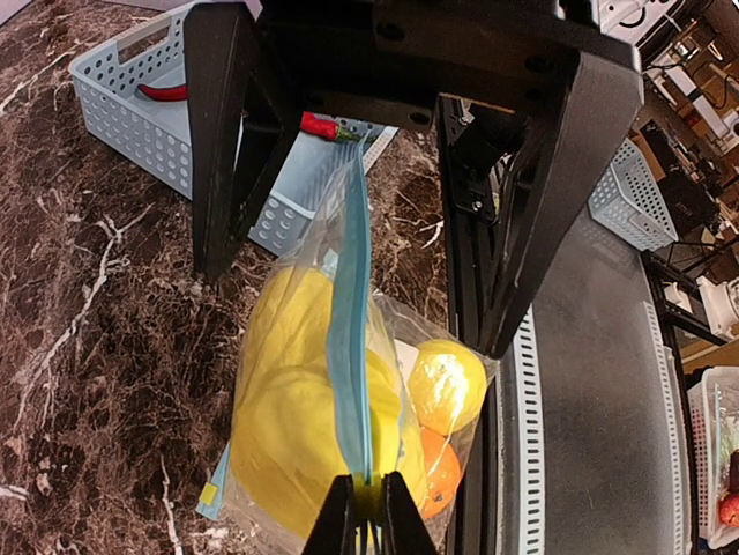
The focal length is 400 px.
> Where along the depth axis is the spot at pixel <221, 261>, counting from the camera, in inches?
4.4
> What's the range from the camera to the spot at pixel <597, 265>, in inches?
22.6
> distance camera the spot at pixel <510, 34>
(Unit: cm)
7.6
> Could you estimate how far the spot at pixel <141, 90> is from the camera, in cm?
36.5
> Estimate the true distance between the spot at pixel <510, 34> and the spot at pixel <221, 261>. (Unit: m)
0.099
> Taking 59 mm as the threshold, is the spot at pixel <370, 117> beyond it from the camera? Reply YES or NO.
YES
